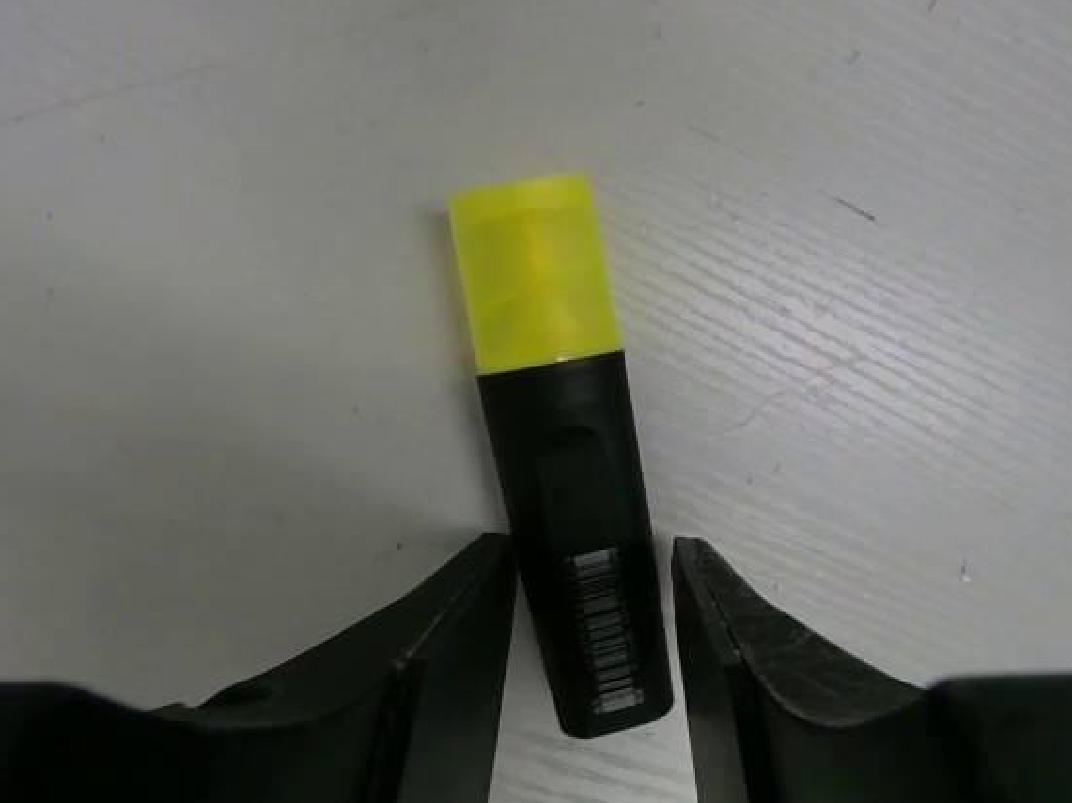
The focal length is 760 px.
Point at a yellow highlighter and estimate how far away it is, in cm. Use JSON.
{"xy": [551, 374], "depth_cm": 13.4}
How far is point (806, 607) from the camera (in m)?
0.163
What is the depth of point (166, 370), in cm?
13.9
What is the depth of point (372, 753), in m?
0.068
